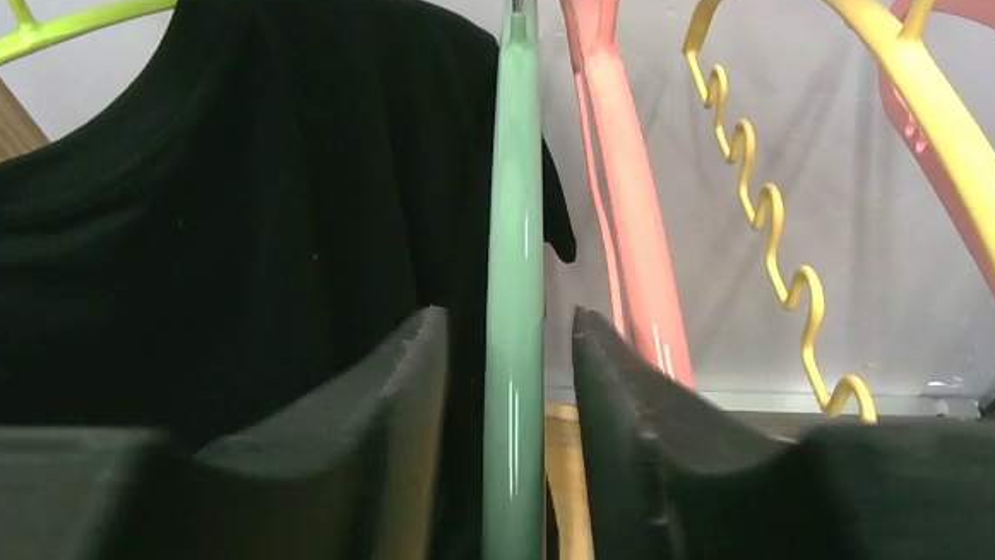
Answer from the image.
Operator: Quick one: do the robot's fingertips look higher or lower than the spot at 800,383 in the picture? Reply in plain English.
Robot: In the picture, the robot's fingertips appear higher than the spot at 800,383.
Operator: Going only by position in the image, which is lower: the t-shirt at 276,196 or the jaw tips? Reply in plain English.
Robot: The jaw tips are lower in the image.
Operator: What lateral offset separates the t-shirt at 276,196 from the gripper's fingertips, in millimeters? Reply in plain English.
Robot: The side-to-side move that centers the gripper on the t-shirt at 276,196 is 104 millimeters to the left.
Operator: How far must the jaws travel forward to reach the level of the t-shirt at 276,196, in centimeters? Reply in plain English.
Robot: Measured along the approach axis, the fingertips are short of the t-shirt at 276,196 by 12.3 centimeters.
